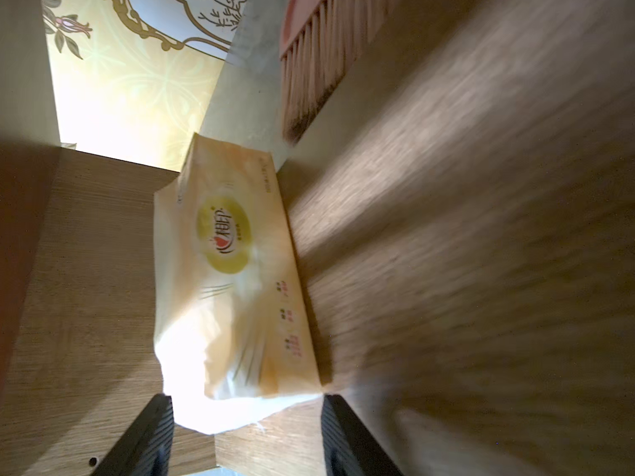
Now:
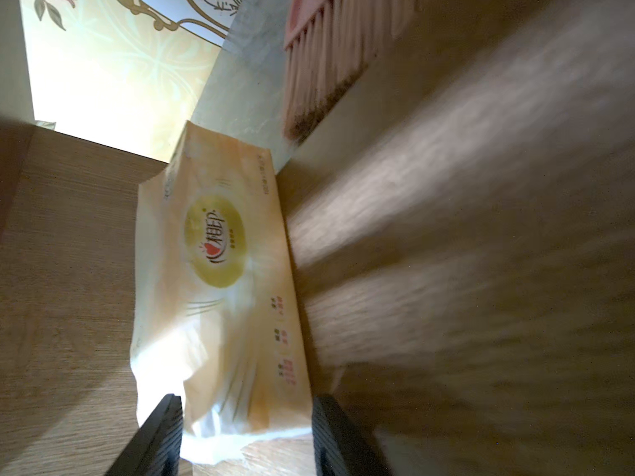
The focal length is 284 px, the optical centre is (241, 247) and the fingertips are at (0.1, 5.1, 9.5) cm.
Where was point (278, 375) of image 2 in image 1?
[285, 348]
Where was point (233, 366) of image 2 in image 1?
[244, 340]
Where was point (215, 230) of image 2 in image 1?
[223, 225]
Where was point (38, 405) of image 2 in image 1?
[75, 394]
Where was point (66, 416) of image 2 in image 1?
[100, 404]
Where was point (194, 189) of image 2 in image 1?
[202, 191]
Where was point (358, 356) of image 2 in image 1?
[350, 324]
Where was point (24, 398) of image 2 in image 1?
[63, 388]
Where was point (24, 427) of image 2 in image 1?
[65, 414]
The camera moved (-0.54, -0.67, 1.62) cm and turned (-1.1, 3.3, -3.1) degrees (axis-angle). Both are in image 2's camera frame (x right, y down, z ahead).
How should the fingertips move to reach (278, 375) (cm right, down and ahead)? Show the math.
Same point in image 1: (285, 348)
Lens distortion: small
Without the rotation = (285, 348) rotated by (1.1, -3.3, 3.1) degrees = (263, 343)
Parallax in y = 343 - 375 = -32 px
Pixels from centre = 343 - 247 = 96 px
Depth = (focal length * move down - pixels from centre * move ahead) / parallax = (284 * (-0.67) - 96 * 1.62) / (-32) = (-190.28 - 155.52) / (-32) = -345.8 / (-32) = 10.8 cm
Right of the camera ~ 1.4 cm
Down from the camera ~ 4.6 cm
Offset = (right, down, depth) - fingertips = (1.4, 4.6, 10.8) - (0.1, 5.1, 9.5) = (1.3, -0.5, 1.3) cm
Would closing now pinch that exact spot? maybe
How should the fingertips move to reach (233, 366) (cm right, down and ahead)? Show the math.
Same point in image 1: (244, 340)
Lens distortion: small
Without the rotation = (244, 340) rotated by (1.1, -3.3, 3.1) degrees = (223, 334)
Parallax in y = 334 - 366 = -32 px
Pixels from centre = 334 - 247 = 87 px
Depth = (focal length * move down - pixels from centre * move ahead) / parallax = (284 * (-0.67) - 87 * 1.62) / (-32) = (-190.28 - 140.94) / (-32) = -331.22 / (-32) = 10.4 cm
Right of the camera ~ -0.3 cm
Down from the camera ~ 4.0 cm
Offset = (right, down, depth) - fingertips = (-0.3, 4.0, 10.4) - (0.1, 5.1, 9.5) = (-0.4, -1.1, 0.9) cm
Would closing now pinch that exact spot? maybe
